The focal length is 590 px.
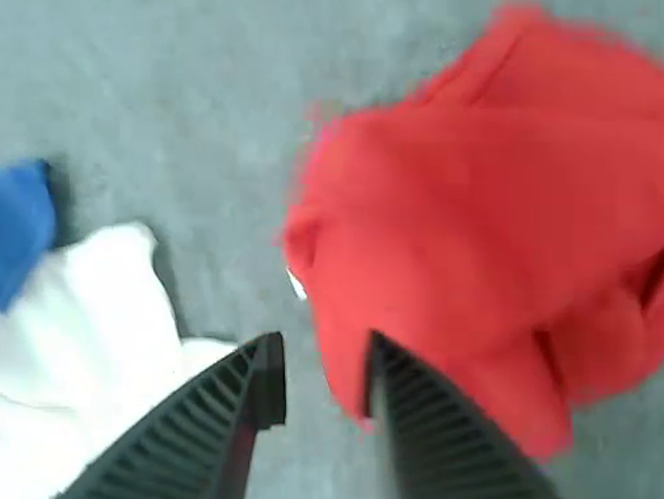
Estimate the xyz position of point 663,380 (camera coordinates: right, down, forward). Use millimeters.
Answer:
(149, 59, 270)

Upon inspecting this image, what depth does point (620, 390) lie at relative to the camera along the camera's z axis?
269mm

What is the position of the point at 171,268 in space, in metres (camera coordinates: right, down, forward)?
(-0.084, 0.010, 0.308)

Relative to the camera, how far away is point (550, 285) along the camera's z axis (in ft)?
0.780

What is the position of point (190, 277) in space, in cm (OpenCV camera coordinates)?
(-7.3, 1.5, 30.6)

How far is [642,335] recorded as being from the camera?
255mm

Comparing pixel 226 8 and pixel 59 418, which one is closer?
pixel 59 418

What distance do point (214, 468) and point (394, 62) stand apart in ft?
0.847

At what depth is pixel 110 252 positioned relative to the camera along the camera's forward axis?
298mm

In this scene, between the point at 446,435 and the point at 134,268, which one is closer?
the point at 446,435

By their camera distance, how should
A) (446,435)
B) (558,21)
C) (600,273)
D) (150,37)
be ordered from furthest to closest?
(150,37)
(558,21)
(600,273)
(446,435)

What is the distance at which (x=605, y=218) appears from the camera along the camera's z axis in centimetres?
24.0

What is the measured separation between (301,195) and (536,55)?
5.19 inches

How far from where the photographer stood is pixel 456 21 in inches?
12.07

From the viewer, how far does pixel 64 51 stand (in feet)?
1.099

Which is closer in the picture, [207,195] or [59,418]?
[59,418]

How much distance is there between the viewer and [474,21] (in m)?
0.305

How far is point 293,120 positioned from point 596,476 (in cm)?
22.3

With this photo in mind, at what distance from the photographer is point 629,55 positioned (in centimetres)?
28.1

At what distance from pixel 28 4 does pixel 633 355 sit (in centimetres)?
36.9

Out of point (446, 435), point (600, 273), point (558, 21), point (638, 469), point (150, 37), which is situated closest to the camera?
point (446, 435)

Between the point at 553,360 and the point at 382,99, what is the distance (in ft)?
0.495

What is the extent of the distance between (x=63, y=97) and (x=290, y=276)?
6.55 inches
